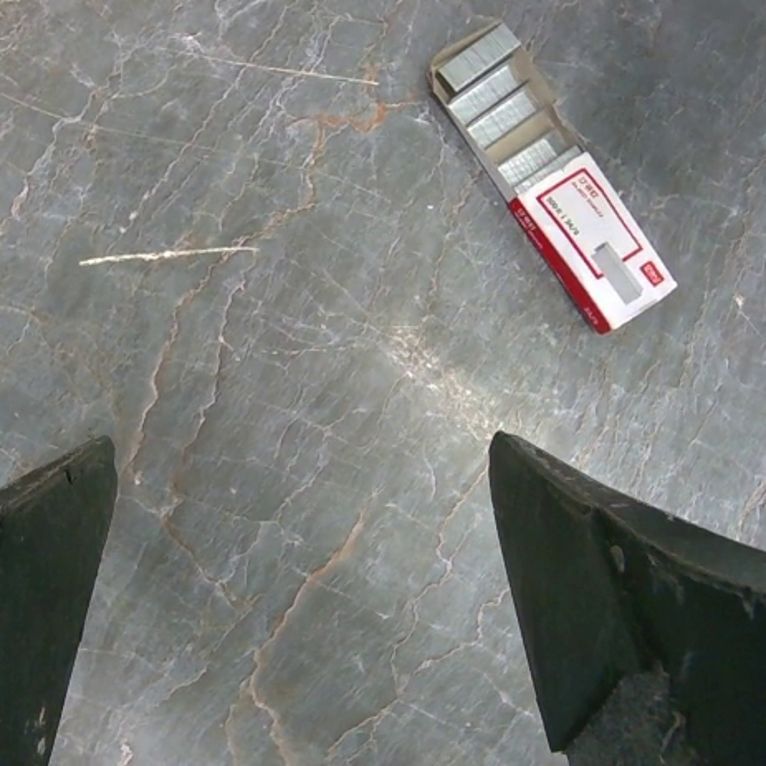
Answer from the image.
How wide should I open the fingers to get around the box? 4.1 centimeters.
Actual length of the box, please. 13.7 centimeters.
